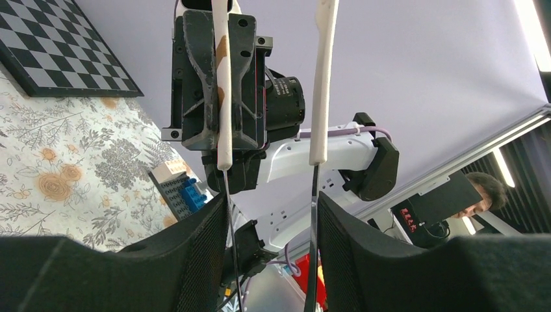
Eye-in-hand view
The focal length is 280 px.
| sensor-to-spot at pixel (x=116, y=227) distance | 44.0 centimetres |
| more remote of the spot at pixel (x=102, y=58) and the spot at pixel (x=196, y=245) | the spot at pixel (x=102, y=58) |
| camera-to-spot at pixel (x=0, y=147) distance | 35.3 centimetres |
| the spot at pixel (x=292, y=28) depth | 72.0 centimetres |
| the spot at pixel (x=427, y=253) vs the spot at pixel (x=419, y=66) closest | the spot at pixel (x=427, y=253) |
